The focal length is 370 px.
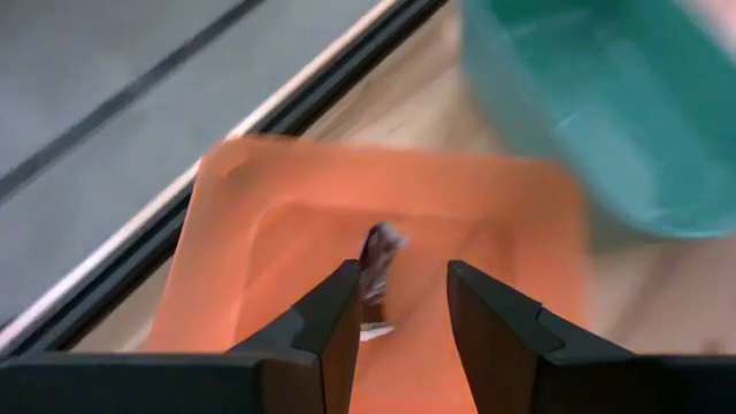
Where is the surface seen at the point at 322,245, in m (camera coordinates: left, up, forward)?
(0.031, -0.022, 0.238)

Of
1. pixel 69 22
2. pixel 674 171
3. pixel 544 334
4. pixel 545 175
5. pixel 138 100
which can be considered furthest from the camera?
pixel 69 22

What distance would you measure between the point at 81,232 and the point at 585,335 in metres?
1.500

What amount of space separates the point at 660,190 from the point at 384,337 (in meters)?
0.197

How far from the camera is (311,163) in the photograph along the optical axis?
0.652 feet

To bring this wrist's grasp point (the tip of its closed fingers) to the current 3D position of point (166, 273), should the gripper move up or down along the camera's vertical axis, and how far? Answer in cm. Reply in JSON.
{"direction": "down", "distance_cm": 2.1}

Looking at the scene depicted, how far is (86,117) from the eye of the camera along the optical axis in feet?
4.413

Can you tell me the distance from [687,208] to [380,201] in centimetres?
18.9

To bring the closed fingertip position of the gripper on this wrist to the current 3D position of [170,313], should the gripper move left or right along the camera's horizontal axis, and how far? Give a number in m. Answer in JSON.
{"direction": "left", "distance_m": 0.101}

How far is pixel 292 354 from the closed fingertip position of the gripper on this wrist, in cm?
5.7

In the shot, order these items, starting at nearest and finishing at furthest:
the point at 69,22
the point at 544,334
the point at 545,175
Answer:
the point at 544,334 < the point at 545,175 < the point at 69,22

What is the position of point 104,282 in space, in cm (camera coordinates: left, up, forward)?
(16.2, -4.4, 22.3)

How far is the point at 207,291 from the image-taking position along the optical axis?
200 mm

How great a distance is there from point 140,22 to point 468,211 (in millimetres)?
1771

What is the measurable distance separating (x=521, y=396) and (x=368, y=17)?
28.4 centimetres

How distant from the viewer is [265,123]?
0.834 feet

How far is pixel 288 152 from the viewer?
0.192 meters

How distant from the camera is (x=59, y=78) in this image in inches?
55.61

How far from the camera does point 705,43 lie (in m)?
0.225

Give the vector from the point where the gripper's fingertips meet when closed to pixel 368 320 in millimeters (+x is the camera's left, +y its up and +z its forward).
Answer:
(12, -41, 96)

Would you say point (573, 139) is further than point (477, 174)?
Yes

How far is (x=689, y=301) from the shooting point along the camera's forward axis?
215 mm

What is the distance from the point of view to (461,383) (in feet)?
0.673

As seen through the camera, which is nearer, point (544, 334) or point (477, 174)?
point (544, 334)

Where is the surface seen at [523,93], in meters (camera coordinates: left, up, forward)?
(-0.075, 0.057, 0.183)

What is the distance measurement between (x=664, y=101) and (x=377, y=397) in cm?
27.0
